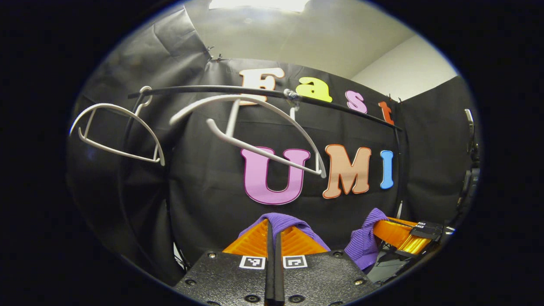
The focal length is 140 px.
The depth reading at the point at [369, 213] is 610 mm.
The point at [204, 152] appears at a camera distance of 590 mm.
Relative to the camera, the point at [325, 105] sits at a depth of 316 mm.
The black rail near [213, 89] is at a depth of 251 mm.
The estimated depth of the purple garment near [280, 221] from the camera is 125 mm.
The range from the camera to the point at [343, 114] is 730 mm.
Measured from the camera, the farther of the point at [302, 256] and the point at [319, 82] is the point at [319, 82].
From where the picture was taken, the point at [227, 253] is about 64 mm away.
